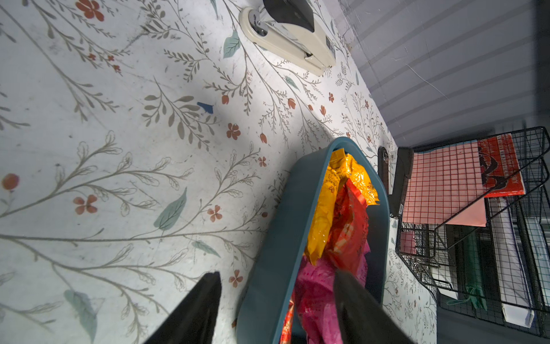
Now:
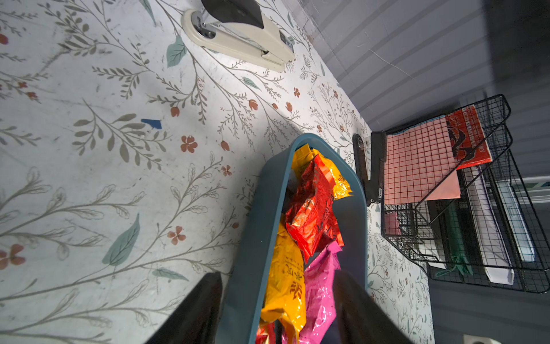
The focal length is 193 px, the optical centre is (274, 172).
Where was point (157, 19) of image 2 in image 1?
[219, 13]
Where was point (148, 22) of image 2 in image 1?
[212, 15]
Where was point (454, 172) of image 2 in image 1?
[481, 199]
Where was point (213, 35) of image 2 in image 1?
[265, 33]
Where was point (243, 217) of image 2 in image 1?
[271, 208]
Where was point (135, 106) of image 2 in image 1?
[193, 90]
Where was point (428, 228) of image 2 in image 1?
[445, 253]
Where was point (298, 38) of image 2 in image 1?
[338, 45]
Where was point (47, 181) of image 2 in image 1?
[120, 145]
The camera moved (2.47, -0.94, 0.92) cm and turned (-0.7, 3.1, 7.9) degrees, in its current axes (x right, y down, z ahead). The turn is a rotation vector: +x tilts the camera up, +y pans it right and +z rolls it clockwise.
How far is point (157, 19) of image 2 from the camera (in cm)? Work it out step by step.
Match in image 1: (219, 13)
Lens distortion: small, but non-square pixels can throw off triangulation
Depth: about 18.7 cm
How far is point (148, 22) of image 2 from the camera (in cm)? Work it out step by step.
Match in image 1: (212, 15)
Lens distortion: small, but non-square pixels can throw off triangulation
Depth: about 18.1 cm
